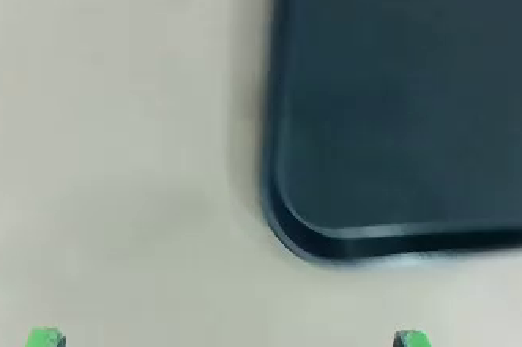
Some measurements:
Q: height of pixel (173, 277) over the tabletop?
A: 0.000 m
